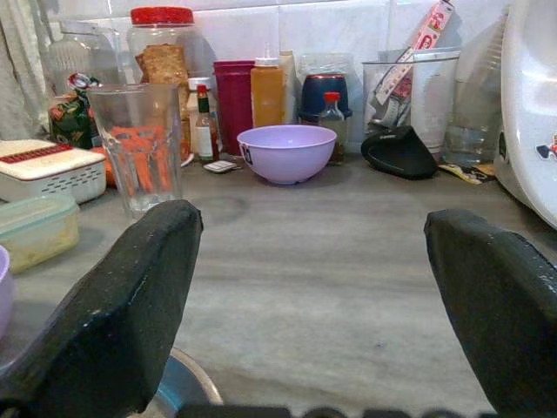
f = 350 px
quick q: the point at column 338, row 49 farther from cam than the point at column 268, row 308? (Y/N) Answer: Y.
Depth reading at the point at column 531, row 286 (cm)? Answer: Approximately 6.2 centimeters.
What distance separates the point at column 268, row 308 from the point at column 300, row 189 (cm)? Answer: Approximately 24.5 centimeters.
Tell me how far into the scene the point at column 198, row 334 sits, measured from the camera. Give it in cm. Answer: Approximately 23.5 centimeters.
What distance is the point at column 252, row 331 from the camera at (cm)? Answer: Approximately 23.7 centimeters.
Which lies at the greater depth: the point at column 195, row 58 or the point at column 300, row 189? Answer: The point at column 195, row 58.
